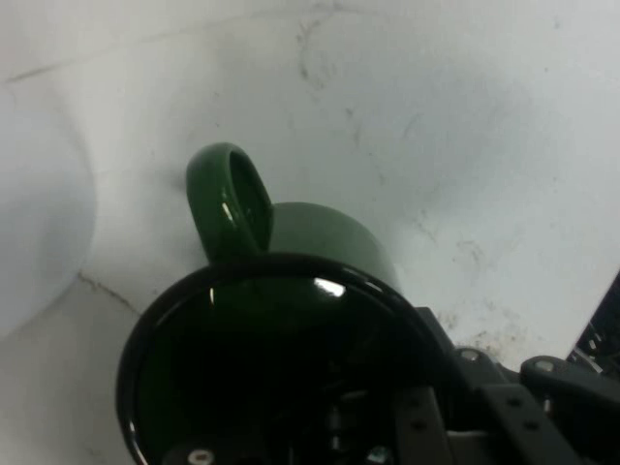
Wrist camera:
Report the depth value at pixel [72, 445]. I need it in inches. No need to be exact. about 10 inches
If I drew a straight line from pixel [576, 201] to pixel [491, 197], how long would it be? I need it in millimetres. about 34 millimetres
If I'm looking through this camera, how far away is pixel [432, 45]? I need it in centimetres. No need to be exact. about 23 centimetres
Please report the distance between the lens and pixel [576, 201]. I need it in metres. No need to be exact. about 0.24 metres
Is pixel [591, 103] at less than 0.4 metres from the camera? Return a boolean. true
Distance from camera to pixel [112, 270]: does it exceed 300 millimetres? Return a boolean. false
